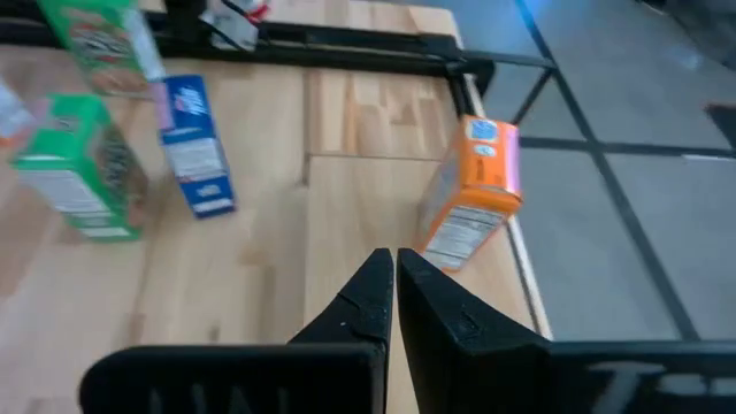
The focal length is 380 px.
Euclidean the green box located at 100,27–the blue box located at 192,147: 8 inches.
the blue box located at 192,147 real-world length: 5 inches.
farther from camera (the blue box located at 192,147 vs the green box located at 100,27): The green box.
